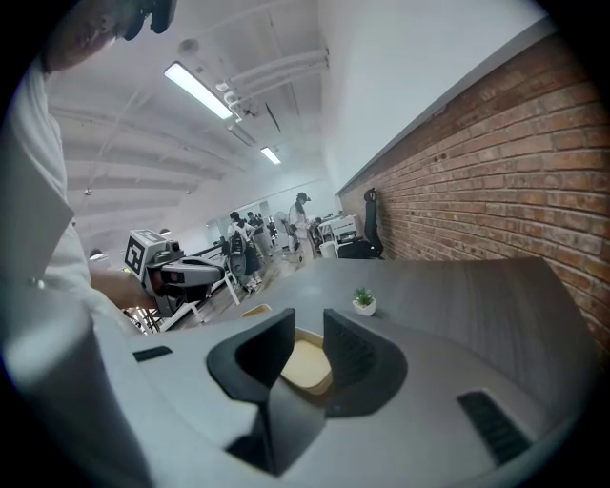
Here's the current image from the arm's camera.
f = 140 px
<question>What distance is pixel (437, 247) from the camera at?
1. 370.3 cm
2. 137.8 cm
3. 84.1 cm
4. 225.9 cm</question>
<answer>3</answer>
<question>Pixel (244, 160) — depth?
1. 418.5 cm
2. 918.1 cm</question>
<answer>1</answer>
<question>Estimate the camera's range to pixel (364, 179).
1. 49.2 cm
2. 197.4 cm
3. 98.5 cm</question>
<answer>2</answer>
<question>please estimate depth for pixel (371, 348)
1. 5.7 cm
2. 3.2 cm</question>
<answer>1</answer>
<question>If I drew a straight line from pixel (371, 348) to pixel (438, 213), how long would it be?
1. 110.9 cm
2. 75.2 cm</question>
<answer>1</answer>
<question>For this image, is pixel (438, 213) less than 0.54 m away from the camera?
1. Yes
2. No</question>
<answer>2</answer>
